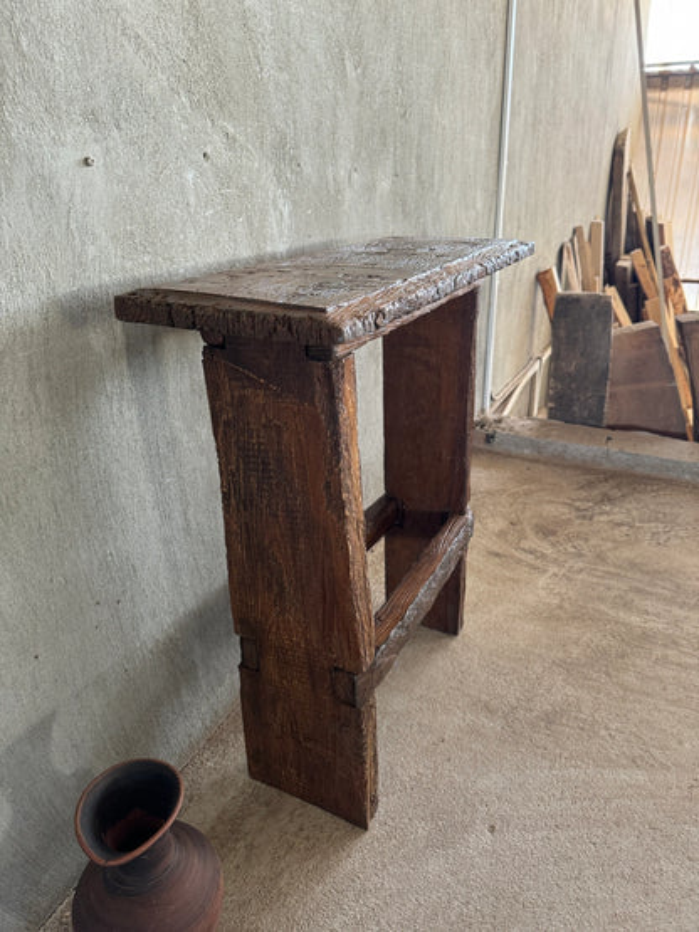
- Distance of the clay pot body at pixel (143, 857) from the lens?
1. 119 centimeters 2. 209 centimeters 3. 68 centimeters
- 1. 119 centimeters
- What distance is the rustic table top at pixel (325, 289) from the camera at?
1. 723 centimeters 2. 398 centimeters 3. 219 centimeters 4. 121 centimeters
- 4. 121 centimeters
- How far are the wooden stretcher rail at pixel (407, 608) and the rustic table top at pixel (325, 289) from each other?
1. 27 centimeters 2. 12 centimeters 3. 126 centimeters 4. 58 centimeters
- 4. 58 centimeters
